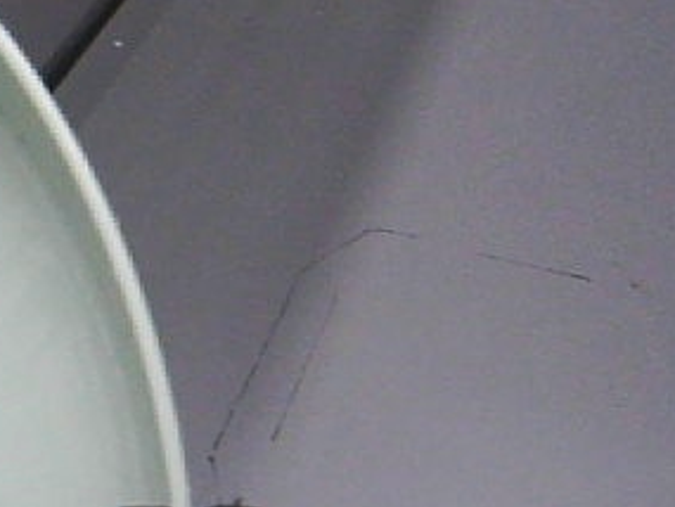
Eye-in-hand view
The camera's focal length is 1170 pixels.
Tell me the distance from the viewpoint to point (43, 430).
Answer: The camera is 14 centimeters from point (43, 430).
camera to point (195, 95) distance pls
Answer: Point (195, 95) sits about 192 centimeters away.
What is the range offset of point (498, 84) behind point (489, 344)?
Answer: Estimated 43 centimeters.
Estimate the distance from the camera to point (174, 55).
Answer: Its depth is about 200 centimeters.
How much farther from the viewer is point (292, 72) than point (344, 219)?
Answer: Close to 27 centimeters.
